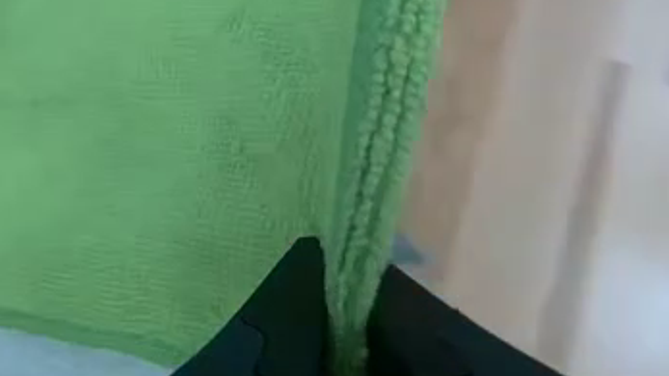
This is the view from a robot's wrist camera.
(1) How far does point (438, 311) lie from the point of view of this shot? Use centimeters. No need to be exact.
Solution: 8 cm.
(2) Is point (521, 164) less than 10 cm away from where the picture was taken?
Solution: No.
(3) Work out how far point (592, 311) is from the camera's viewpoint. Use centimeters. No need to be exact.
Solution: 26 cm.
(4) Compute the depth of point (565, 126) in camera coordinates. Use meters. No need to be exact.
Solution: 0.25 m.
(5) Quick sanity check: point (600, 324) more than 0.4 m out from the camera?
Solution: No.
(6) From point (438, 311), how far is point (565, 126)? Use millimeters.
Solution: 191 mm.
